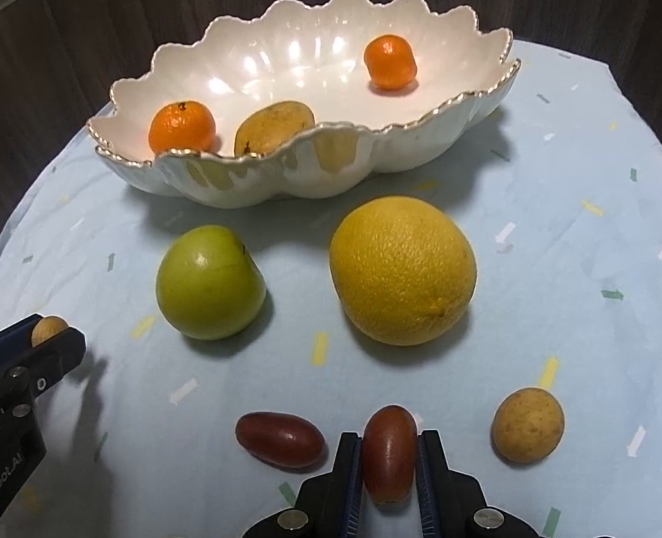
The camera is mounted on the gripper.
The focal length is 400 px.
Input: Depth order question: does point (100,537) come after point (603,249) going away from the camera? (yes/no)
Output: no
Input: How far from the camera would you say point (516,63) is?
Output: about 0.177 meters
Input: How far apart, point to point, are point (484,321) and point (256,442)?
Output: about 0.106 meters
